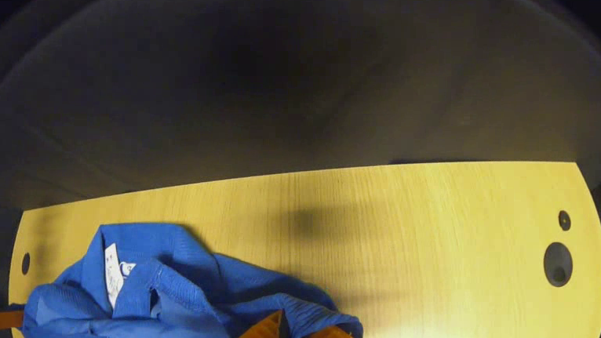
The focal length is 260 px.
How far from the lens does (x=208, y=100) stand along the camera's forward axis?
0.165 m

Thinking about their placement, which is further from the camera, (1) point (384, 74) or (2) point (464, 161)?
(2) point (464, 161)

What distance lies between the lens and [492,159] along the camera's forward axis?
24.6cm

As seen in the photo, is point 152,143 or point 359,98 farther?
point 152,143

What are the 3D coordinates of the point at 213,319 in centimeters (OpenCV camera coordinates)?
(-6.5, 12.5, 14.7)

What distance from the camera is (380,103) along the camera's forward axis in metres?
0.179

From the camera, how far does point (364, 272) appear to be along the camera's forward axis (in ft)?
0.625

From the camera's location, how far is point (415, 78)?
15.2 centimetres

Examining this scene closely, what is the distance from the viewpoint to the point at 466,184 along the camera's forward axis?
9.11 inches

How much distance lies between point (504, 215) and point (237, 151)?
287 millimetres

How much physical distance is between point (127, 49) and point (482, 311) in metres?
0.353

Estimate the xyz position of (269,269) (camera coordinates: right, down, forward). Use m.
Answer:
(-0.027, 0.100, 0.204)

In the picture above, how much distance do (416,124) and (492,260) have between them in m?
0.165

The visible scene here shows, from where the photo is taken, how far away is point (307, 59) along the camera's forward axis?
0.462 ft

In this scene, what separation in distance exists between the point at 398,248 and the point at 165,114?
0.232m

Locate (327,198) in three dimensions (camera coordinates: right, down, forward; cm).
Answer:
(2.6, 3.1, 24.1)

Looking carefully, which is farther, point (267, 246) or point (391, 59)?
point (267, 246)

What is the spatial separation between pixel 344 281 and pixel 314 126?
0.147 m

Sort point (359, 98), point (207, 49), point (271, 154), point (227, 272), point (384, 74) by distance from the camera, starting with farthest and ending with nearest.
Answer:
point (271, 154), point (227, 272), point (359, 98), point (384, 74), point (207, 49)

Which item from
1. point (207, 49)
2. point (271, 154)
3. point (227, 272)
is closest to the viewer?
point (207, 49)

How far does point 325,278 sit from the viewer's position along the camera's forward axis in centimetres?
19.3

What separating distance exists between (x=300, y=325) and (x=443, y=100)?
7.97 inches

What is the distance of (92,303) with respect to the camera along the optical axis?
18.3cm
